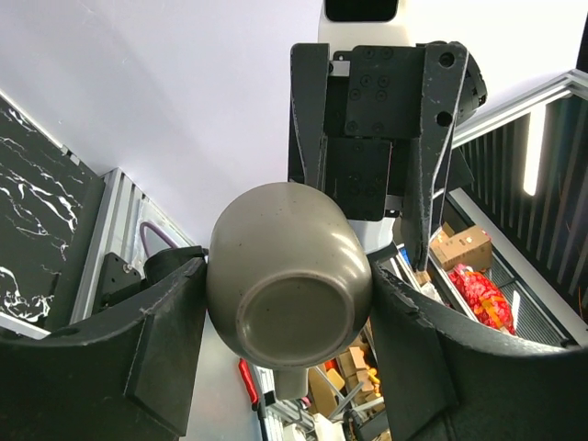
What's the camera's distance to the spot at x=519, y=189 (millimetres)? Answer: 3669 mm
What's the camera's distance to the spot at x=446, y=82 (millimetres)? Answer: 180 mm
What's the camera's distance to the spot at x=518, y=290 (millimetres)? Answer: 3890 mm
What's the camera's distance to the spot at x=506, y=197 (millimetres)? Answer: 3914 mm
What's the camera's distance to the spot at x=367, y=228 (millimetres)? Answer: 512 mm
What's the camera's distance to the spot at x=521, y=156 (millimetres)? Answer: 3467 mm
